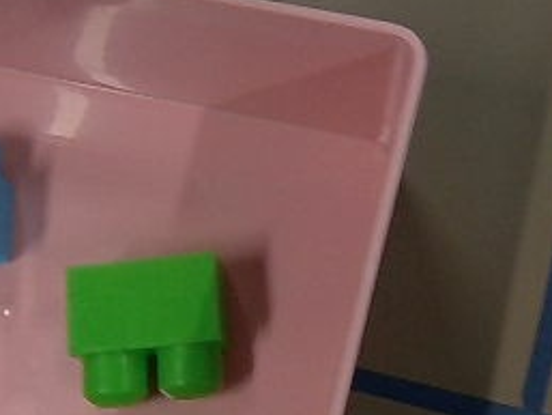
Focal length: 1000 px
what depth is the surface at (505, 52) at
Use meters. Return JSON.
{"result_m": 0.458}
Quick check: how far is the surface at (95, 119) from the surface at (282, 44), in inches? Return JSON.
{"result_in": 4.8}
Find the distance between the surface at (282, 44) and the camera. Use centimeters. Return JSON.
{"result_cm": 38.7}
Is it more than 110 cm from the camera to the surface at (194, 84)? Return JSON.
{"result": false}
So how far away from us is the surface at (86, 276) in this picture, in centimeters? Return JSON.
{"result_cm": 41.3}
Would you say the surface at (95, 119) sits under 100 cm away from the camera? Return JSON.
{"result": true}
